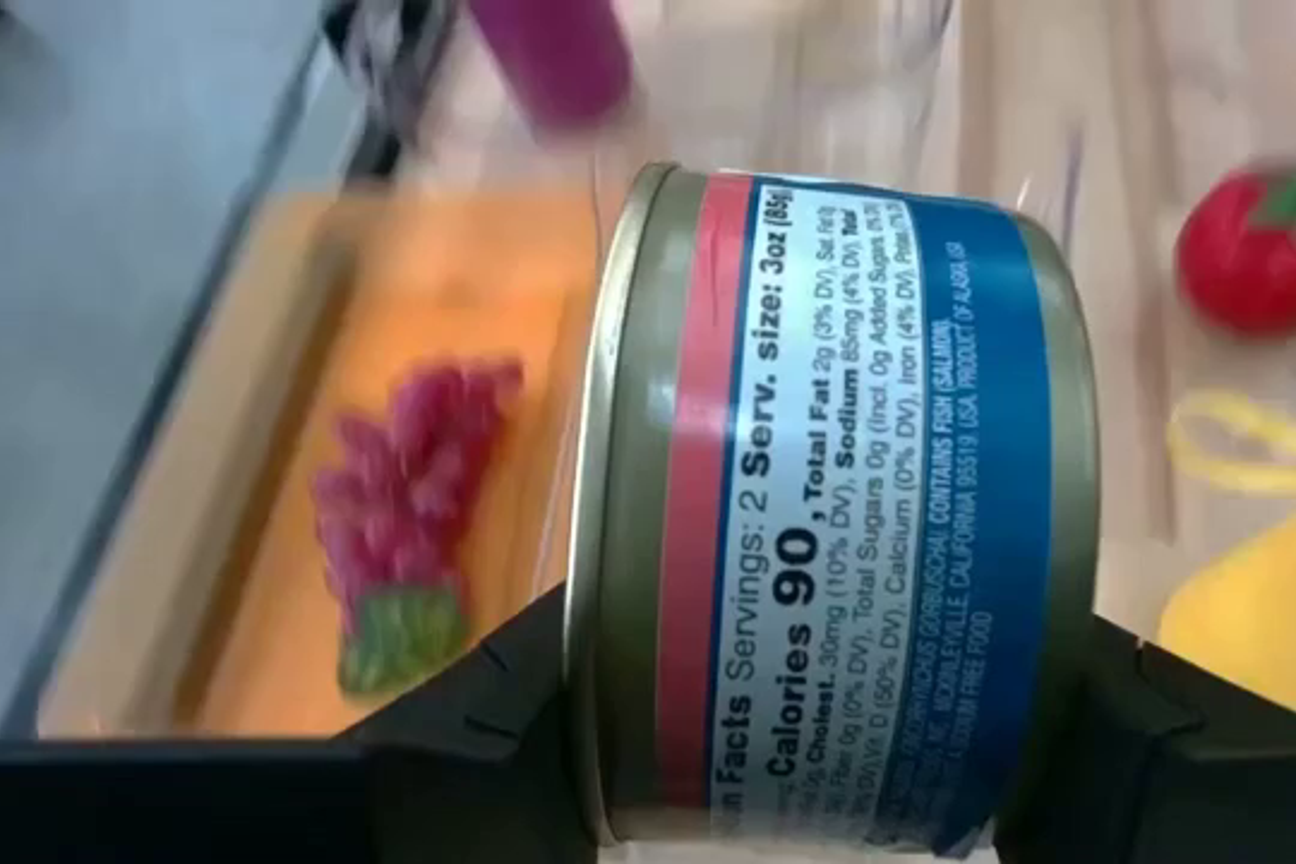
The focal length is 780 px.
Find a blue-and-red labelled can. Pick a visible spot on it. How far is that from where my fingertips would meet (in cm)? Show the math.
Where the fingertips would meet: pixel (789, 574), depth ≈ 11.0 cm
Blue-and-red labelled can: pixel (836, 505), depth ≈ 6.4 cm
Forward = object depth - fingertip depth = 6.4 - 11.0 = -4.6 cm
Right of the fingertips ≈ 0.0 cm
Down from the fingertips ≈ -1.4 cm
Distance = √(forward² + right² + down²) = √((-4.6)² + 0.0² + (-1.4)²) = 4.8 cm
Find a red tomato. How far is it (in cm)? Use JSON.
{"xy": [1282, 236], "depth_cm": 27.3}
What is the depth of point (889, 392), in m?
0.066
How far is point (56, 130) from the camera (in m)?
2.019
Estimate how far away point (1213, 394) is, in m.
0.314
